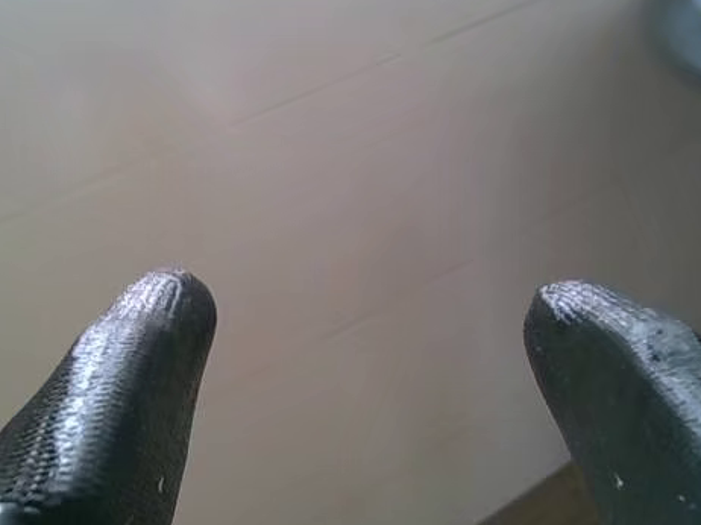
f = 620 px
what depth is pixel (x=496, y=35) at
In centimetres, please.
55.3 centimetres, roughly.
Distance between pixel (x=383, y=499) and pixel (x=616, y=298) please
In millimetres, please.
I get 801 millimetres.
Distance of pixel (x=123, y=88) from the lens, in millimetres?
421 millimetres from the camera.
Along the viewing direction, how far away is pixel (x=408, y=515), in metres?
Roughly 0.864 metres.
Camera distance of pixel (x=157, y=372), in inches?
Estimated at 2.9 inches.
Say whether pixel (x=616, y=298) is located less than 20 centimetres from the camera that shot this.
Yep.
